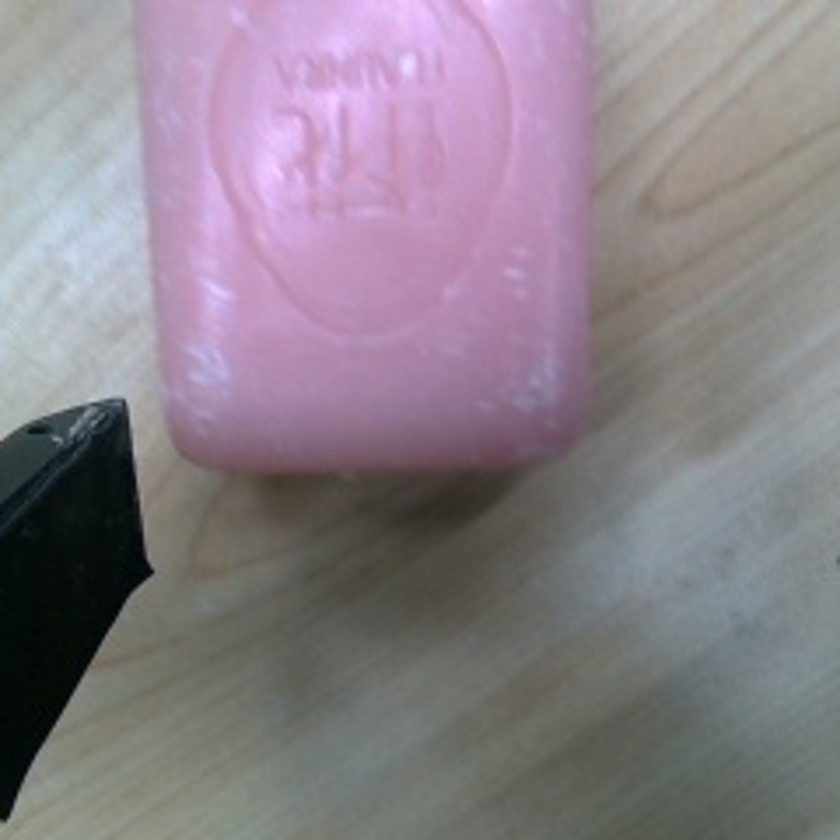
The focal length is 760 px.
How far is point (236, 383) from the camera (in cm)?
8.7
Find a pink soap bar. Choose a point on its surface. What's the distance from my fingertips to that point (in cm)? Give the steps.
Where the fingertips would meet: at (482, 463), depth ≈ 11.2 cm
Pink soap bar: at (369, 127), depth ≈ 8.2 cm
Ahead = object depth - fingertip depth = 8.2 - 11.2 = -3.0 cm
Right of the fingertips ≈ -1.5 cm
Down from the fingertips ≈ -3.8 cm
Distance = sqrt(ahead^2 + right^2 + down^2) = sqrt((-3.0)^2 + (-1.5)^2 + (-3.8)^2) = 5.1 cm
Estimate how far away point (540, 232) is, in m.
0.083
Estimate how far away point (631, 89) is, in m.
0.109
